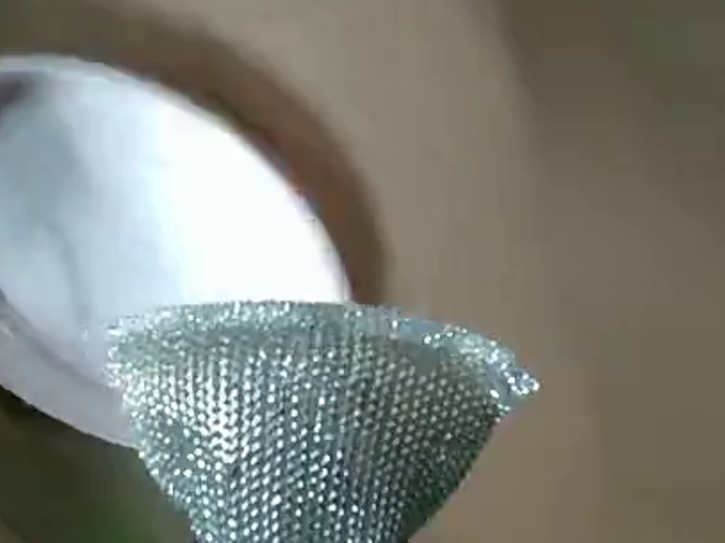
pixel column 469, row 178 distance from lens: 21 centimeters
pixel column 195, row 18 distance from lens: 20 centimeters
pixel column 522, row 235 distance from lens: 22 centimeters
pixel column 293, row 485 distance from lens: 11 centimeters
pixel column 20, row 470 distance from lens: 38 centimeters
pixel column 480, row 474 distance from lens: 29 centimeters
